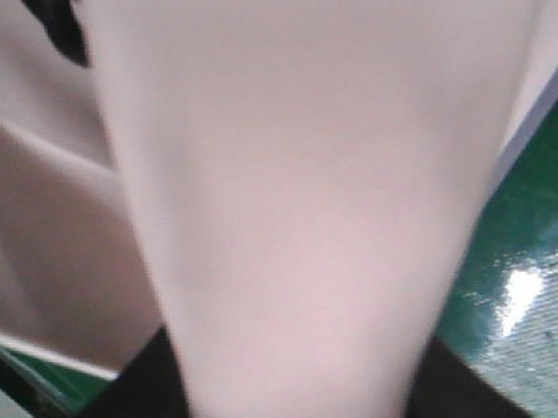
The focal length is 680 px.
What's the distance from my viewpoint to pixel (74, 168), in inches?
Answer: 7 in
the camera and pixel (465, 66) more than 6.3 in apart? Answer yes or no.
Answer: No
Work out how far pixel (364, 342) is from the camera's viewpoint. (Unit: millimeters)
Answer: 92 mm
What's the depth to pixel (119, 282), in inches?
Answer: 7 in
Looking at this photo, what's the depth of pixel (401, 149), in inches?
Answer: 3 in
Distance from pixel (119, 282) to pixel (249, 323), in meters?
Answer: 0.10 m
